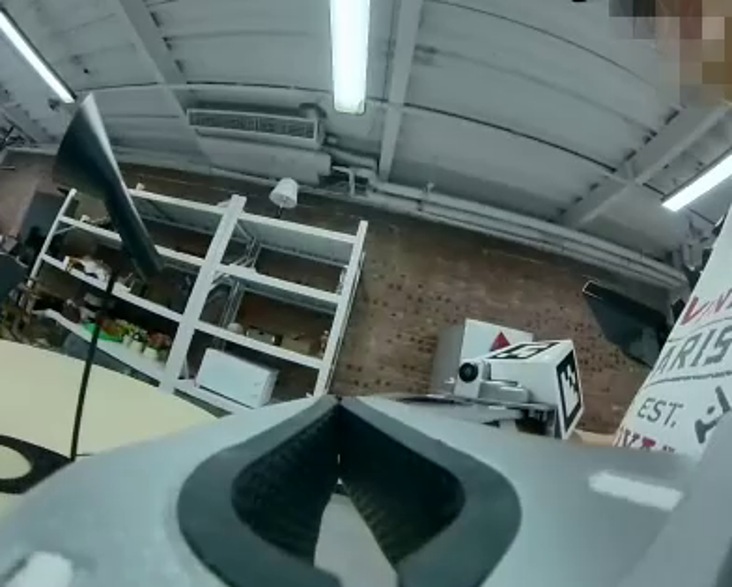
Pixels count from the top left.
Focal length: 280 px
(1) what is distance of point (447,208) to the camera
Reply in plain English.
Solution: The camera's distance to point (447,208) comes out to 2.29 m.
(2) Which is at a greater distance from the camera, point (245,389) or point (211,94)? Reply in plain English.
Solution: Looking at point (245,389) and point (211,94), the one further back is point (211,94).
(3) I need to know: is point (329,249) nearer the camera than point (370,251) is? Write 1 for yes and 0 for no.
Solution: 1
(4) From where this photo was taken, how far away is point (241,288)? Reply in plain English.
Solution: The camera sees point (241,288) at a depth of 2.28 m.
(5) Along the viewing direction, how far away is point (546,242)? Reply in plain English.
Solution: From where the picture was taken, point (546,242) is about 2.37 m away.
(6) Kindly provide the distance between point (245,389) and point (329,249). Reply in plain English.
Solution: Between point (245,389) and point (329,249), the distance is 1.17 m.
